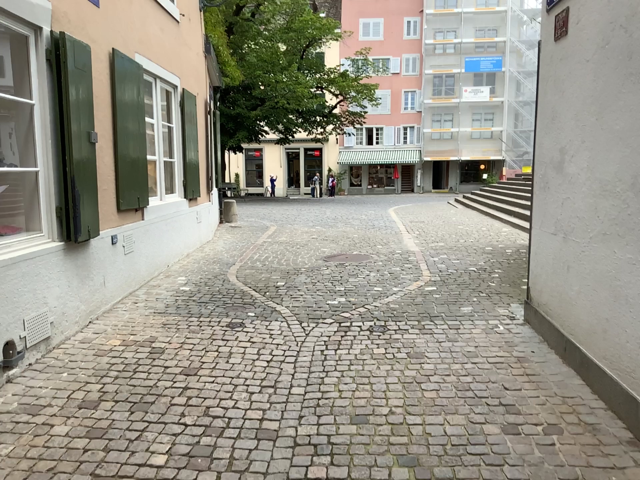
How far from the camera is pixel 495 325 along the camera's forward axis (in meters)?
4.47

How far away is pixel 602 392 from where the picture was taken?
294 centimetres

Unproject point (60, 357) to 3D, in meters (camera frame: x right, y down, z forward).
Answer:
(-1.78, 0.82, 3.72)

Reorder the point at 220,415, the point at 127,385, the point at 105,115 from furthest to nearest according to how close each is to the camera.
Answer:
the point at 105,115 > the point at 127,385 > the point at 220,415

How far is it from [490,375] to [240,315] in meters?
2.29

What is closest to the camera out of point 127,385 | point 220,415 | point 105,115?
point 220,415

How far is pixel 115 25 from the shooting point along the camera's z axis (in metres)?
4.96

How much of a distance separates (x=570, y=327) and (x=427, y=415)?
1252 millimetres

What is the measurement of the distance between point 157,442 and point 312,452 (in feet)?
2.56

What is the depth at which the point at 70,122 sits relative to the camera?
12.7 ft

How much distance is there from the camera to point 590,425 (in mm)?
2758

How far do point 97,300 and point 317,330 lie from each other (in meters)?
1.83

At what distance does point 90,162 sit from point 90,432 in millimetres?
2190

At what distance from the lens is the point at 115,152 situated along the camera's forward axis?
4.90 metres

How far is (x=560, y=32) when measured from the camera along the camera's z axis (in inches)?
144

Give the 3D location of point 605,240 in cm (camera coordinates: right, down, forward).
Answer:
(162, 0, 297)

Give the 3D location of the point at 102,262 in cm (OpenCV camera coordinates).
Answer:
(-179, 19, 450)

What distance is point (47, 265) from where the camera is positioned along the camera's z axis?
3.72m

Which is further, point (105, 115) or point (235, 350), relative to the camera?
point (105, 115)

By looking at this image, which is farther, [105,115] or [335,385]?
[105,115]

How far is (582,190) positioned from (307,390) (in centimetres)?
213

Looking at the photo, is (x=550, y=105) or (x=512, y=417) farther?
(x=550, y=105)

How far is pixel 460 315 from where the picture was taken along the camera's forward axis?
15.6 ft
